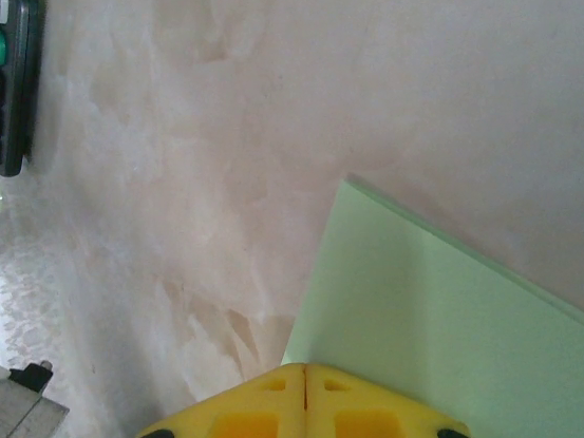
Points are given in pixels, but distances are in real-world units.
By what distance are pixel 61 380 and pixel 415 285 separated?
0.279m

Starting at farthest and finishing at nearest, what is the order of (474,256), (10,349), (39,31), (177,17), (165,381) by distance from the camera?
1. (10,349)
2. (39,31)
3. (165,381)
4. (177,17)
5. (474,256)

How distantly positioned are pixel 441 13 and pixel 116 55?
11.4cm

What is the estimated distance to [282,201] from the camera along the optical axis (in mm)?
93

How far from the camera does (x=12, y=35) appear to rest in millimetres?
182

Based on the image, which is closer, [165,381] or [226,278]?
[226,278]

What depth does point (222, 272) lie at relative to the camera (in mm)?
114

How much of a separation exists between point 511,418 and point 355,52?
2.58 inches

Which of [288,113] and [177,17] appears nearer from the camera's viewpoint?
[288,113]

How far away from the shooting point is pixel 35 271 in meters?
0.270

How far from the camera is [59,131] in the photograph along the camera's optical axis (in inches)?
7.57

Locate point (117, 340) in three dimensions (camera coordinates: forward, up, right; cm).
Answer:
(18.2, -5.3, -7.6)

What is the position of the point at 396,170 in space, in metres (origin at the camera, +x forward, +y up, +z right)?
(0.071, 0.008, 0.018)

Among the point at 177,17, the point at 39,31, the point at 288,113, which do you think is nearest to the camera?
the point at 288,113

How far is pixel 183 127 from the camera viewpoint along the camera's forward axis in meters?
0.117

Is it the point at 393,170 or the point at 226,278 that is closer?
the point at 393,170

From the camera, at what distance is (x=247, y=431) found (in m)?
0.071

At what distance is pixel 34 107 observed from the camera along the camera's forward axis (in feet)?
0.703

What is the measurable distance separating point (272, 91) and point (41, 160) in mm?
183

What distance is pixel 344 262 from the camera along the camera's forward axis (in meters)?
0.082

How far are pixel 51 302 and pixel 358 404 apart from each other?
0.243 metres

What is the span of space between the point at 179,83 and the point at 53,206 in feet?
0.466

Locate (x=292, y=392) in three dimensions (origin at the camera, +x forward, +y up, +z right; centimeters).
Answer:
(7.5, -3.2, 0.0)
